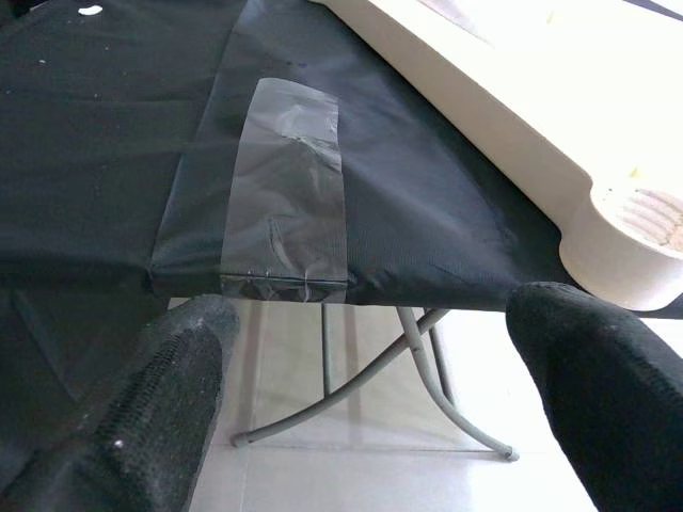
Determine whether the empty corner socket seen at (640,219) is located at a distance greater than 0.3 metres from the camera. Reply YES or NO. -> NO
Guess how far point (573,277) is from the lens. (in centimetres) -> 19.8
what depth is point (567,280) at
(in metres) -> 0.198
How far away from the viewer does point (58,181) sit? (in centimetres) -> 20.3
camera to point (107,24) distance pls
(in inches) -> 13.9
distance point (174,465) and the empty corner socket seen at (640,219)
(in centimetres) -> 20.5
